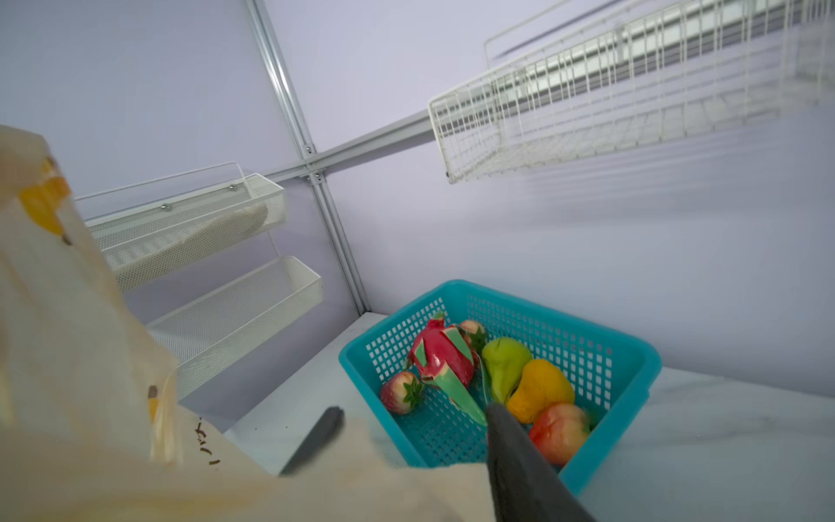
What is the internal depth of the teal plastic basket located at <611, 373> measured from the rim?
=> 0.102 m
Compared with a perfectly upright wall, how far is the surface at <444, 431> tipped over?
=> 87 degrees
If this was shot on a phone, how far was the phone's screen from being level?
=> 70 degrees
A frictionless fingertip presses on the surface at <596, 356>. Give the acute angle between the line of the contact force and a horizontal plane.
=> 14 degrees
